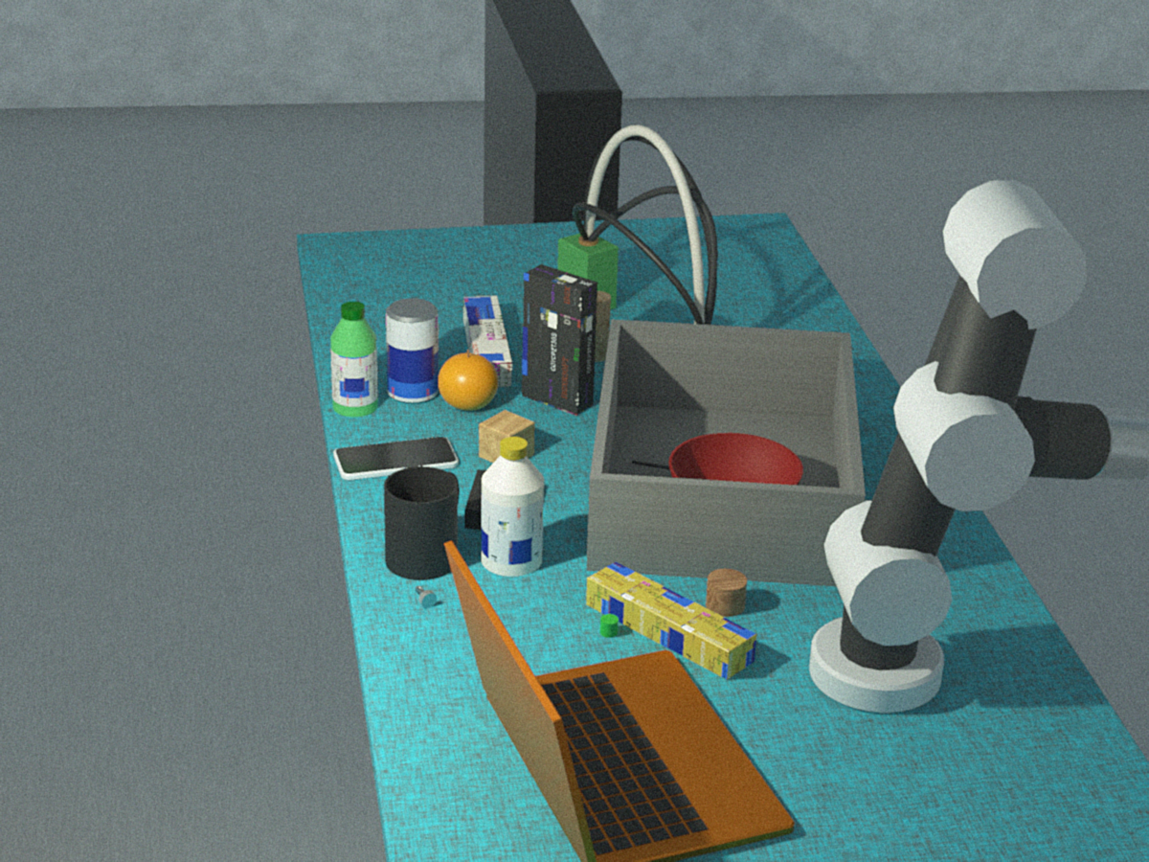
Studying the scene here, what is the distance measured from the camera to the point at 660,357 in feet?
8.739

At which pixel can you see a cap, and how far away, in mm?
(609, 625), 2242 mm

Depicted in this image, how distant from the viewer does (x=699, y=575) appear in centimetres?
235.6

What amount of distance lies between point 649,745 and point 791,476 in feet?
1.727

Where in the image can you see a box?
(487, 334)

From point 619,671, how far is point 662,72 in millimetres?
3904

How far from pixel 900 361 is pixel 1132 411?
96.55 inches

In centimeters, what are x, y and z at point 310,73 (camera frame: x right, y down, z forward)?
(-71.9, -97.5, 574.6)

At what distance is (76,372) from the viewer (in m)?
4.364

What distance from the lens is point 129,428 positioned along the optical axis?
416.0 cm

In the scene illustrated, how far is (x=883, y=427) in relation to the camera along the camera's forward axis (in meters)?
2.677

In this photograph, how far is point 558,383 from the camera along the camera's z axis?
8.785 feet

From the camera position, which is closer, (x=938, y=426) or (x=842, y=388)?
(x=938, y=426)

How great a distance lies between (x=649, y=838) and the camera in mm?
1946

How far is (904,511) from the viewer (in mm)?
2067

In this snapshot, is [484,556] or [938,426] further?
[484,556]

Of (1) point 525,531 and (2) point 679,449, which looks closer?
(1) point 525,531

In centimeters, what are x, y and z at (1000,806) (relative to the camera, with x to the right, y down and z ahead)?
(40.8, 36.0, 201.9)

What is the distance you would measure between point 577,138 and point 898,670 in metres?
1.617
